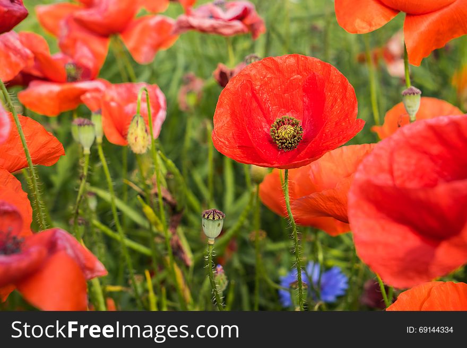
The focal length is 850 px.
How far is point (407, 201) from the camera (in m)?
0.324
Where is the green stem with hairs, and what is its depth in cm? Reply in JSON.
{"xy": [160, 199], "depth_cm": 43.9}
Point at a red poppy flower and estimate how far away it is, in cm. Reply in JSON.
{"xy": [284, 113], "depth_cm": 40.4}
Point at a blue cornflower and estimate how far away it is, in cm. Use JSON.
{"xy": [312, 275], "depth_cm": 55.4}
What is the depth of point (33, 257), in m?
0.310
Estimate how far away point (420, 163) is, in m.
0.334
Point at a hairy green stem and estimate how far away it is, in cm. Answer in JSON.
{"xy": [295, 243], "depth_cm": 38.2}
